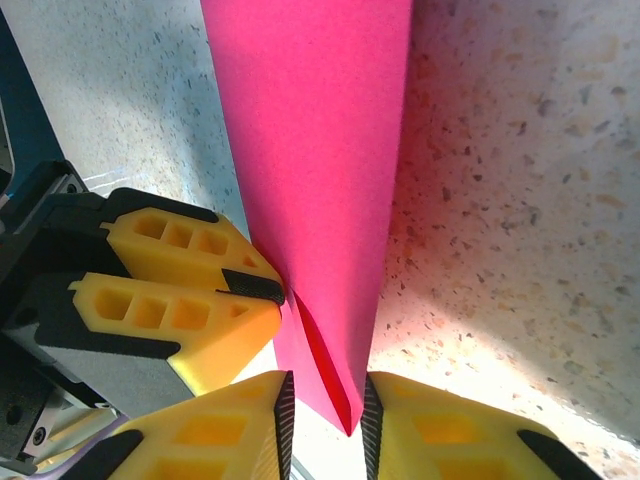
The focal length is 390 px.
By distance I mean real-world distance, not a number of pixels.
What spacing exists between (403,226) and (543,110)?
44mm

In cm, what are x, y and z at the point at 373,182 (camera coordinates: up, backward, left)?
(1.5, -9.6, -1.3)

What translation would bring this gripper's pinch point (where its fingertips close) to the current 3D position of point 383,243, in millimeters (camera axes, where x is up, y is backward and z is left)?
(35, -8, -15)

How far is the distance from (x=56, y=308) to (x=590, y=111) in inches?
5.24

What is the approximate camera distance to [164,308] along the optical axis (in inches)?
4.77

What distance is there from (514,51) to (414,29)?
2.1 centimetres

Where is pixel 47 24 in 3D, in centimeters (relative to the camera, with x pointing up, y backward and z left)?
(19.0, -33.5, 23.7)

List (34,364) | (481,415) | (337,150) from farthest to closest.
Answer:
(34,364), (337,150), (481,415)

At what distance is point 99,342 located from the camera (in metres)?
0.106

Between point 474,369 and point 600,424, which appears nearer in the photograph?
point 600,424

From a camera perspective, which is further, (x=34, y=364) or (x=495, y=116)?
(x=34, y=364)

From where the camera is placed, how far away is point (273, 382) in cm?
8.1

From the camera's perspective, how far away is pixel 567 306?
0.249 ft

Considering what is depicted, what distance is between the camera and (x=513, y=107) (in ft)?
0.228

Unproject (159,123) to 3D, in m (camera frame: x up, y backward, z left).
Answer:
(0.066, -0.214, 0.089)

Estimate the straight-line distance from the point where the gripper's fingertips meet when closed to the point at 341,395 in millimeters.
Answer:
49

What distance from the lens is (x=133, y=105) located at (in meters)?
0.238

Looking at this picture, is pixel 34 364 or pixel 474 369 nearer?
pixel 474 369

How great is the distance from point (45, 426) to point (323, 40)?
0.159 metres

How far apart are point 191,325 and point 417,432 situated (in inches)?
3.24

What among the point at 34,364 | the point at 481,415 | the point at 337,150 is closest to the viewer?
the point at 481,415

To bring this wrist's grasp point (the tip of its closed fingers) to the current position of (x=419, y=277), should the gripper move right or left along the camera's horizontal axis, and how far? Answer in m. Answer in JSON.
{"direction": "right", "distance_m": 0.025}

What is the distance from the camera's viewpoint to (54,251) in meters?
0.132

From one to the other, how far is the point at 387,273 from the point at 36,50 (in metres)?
0.512

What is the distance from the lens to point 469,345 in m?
0.100

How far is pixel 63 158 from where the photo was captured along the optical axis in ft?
2.191

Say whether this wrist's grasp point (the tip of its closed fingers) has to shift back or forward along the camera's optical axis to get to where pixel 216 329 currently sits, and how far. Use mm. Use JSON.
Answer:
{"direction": "forward", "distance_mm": 26}
